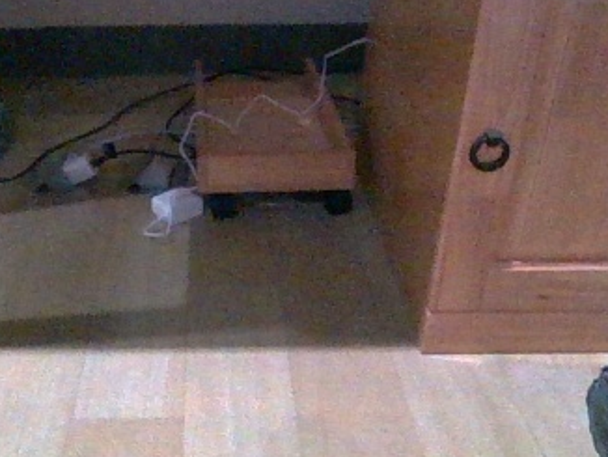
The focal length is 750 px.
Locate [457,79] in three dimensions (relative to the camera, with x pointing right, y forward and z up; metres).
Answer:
(0.162, 0.815, 0.160)

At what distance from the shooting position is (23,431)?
793 millimetres

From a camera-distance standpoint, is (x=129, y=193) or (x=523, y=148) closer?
(x=523, y=148)

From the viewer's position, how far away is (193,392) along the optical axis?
86.5 cm

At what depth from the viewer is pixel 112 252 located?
109.7 cm

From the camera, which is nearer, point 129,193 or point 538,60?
point 538,60

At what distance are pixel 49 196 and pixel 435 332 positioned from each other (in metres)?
0.686

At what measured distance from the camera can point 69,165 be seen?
4.198 ft

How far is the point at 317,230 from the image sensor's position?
118.1cm

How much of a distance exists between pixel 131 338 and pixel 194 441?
0.191 meters

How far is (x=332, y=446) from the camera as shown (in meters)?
0.810

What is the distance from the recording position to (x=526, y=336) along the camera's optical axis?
3.154ft

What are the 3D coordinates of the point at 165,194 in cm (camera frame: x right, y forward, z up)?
(-22.5, 118.3, 5.4)

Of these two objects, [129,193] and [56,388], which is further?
[129,193]

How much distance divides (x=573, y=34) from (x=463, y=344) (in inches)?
15.59

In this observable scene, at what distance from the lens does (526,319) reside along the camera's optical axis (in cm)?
94.7

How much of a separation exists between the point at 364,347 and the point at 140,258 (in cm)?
36.2

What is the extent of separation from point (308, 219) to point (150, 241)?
0.847 feet

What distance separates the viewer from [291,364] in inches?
36.04

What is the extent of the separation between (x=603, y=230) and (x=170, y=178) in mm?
720

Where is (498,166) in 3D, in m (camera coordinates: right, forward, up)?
(0.208, 0.832, 0.067)
